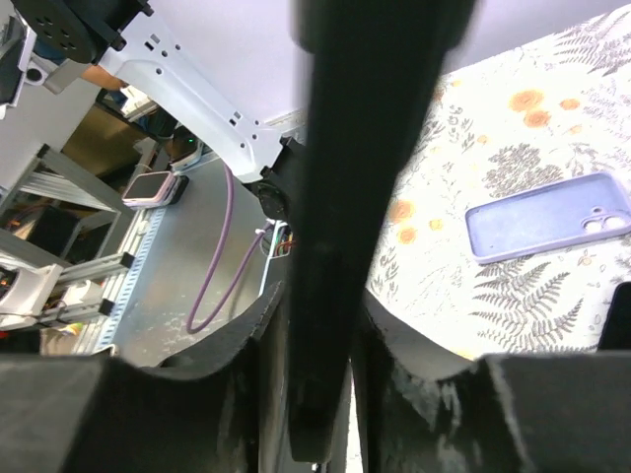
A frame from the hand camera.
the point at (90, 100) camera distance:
222.8 cm.
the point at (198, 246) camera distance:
71.6 cm.
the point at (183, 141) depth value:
94.8 cm.
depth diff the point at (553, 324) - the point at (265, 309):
24.4 cm.
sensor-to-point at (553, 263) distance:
38.2 cm.
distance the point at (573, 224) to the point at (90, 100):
256.3 cm.
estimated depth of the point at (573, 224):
38.9 cm.
